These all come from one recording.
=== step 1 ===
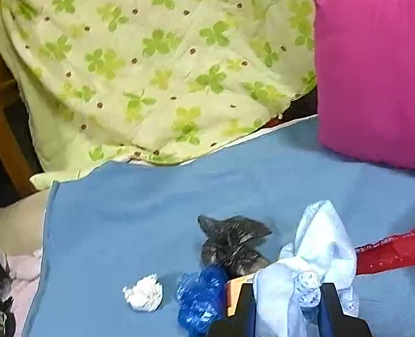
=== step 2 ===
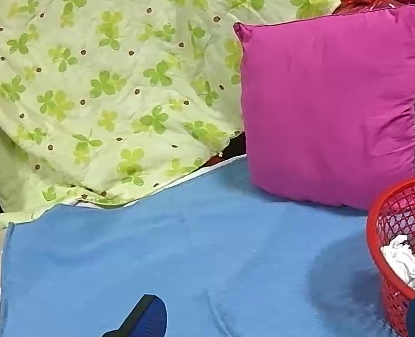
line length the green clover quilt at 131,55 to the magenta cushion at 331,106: 0.784m
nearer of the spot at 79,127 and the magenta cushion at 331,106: the magenta cushion at 331,106
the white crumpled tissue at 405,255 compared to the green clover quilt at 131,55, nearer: the white crumpled tissue
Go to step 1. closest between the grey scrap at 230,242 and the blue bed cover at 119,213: the grey scrap
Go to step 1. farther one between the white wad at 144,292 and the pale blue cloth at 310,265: the white wad
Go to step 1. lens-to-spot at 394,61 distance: 0.415m
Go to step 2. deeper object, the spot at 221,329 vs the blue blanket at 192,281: the blue blanket at 192,281
